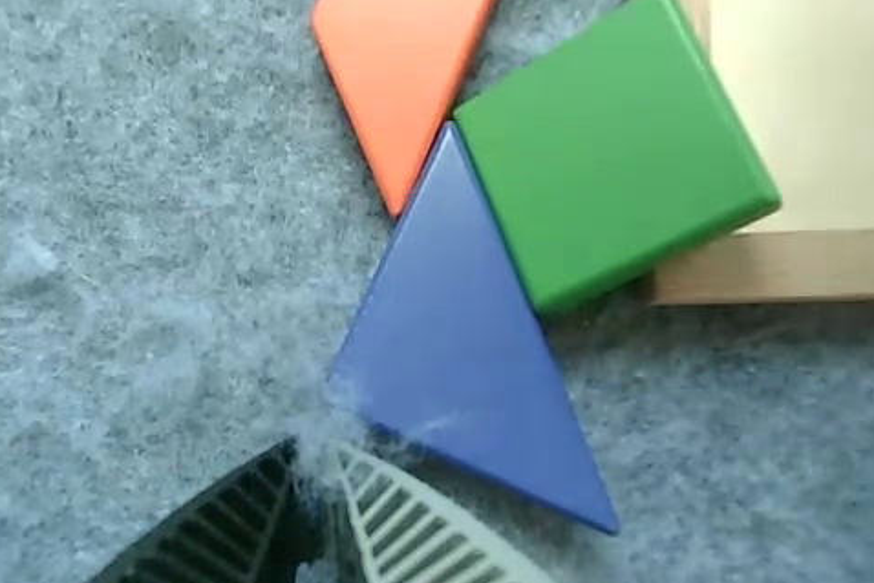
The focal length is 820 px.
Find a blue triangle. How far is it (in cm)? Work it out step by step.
Pixel: (478, 370)
Endpoints: (350, 405), (538, 325)
Size in pixels = sqrt((538 - 350)**2 + (405 - 325)**2) = 204 px
True size ~ 3.0 cm
Distance = focal length * true size / size in pixels = 820 * 3.0 / 204 = 12.1 cm
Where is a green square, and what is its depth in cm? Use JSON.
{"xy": [604, 150], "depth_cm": 11.6}
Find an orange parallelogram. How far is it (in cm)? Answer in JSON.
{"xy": [415, 2], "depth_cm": 12.6}
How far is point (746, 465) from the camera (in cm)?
12.7
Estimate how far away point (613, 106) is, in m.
0.12
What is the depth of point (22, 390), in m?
0.14
